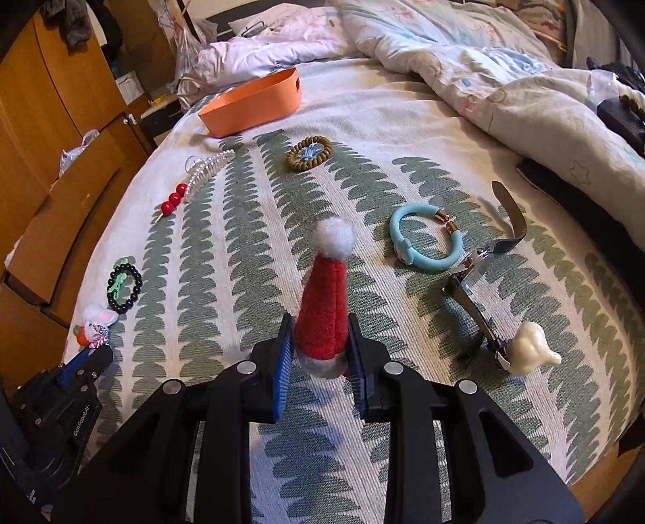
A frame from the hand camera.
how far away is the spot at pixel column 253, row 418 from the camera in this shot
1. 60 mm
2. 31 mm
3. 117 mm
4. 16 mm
1. 60 mm
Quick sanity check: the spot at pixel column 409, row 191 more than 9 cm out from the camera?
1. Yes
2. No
1. Yes
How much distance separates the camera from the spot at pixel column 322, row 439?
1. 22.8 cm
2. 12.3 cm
2. 12.3 cm
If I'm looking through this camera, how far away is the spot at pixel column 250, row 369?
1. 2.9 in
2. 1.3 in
1. 2.9 in
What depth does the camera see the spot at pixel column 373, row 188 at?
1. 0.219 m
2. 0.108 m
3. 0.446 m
1. 0.219 m
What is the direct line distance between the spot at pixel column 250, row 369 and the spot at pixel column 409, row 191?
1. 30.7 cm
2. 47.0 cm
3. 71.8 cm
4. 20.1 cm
4. 20.1 cm
